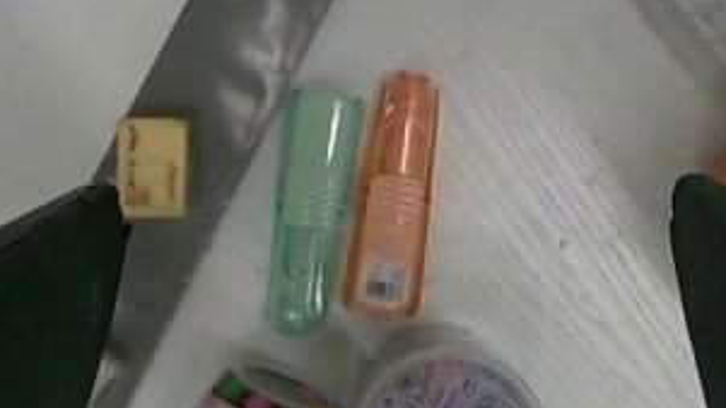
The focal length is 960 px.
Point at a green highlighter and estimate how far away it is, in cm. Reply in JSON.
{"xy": [324, 119], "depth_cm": 33.5}
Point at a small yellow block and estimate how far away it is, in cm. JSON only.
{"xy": [153, 143], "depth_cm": 31.5}
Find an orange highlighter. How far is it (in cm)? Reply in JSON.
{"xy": [384, 276], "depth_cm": 32.5}
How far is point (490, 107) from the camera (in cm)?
34.7
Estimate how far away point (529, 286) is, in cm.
34.0
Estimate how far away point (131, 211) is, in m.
0.32
